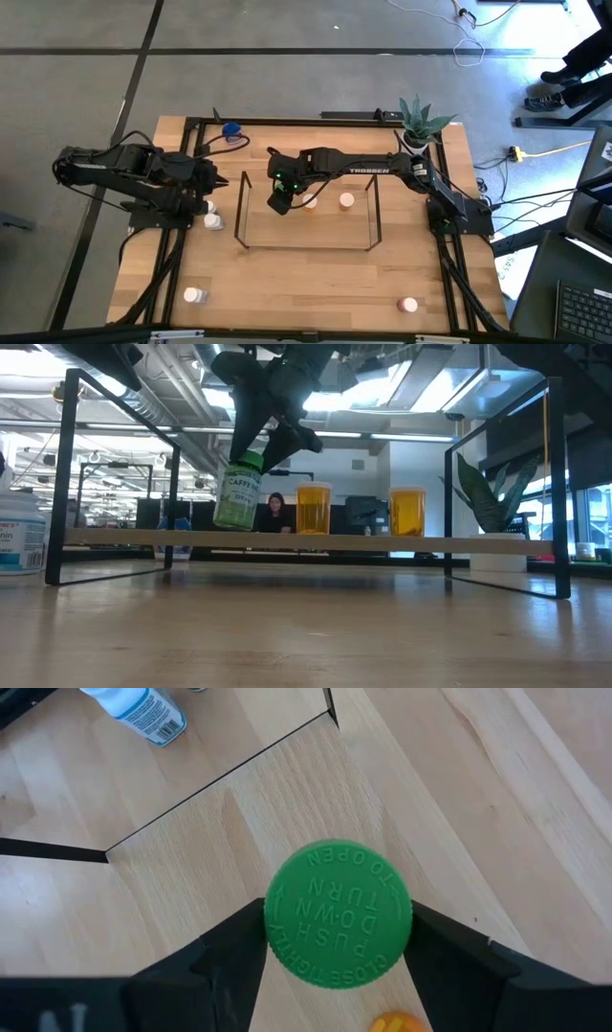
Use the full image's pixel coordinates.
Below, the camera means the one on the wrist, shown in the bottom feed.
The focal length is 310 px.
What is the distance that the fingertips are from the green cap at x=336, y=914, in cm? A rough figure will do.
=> approximately 2 cm
